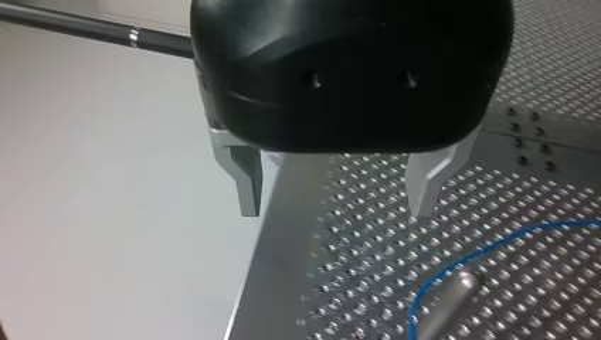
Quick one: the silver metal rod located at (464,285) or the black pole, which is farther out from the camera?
Of the black pole and the silver metal rod located at (464,285), the one farther from the camera is the black pole.

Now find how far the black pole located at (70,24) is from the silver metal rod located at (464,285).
The estimated distance from the black pole located at (70,24) to the silver metal rod located at (464,285) is 633 mm.

